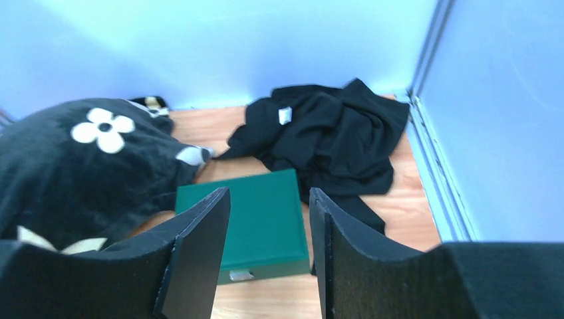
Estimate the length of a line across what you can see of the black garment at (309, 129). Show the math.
Physical size ≈ 33.4 cm
Edge pixels: (253, 102), (392, 171)
Size in pixels = sqrt((392 - 253)^2 + (171 - 102)^2) = 155 px
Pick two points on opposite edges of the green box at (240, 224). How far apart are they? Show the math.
Physical size ≈ 17.9 cm
Edge pixels: (233, 178), (249, 279)
Size in pixels = sqrt((249 - 233)^2 + (279 - 178)^2) = 102 px
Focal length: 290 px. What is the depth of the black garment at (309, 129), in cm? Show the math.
Depth = focal length * physical size / size in pixels = 290 * 33.4 / 155 = 62.5 cm
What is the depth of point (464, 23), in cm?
53.9
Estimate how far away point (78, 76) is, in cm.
75.0
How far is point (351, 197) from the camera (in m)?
0.57
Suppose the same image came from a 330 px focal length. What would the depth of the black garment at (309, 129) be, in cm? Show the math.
Depth = focal length * physical size / size in pixels = 330 * 33.4 / 155 = 71.1 cm
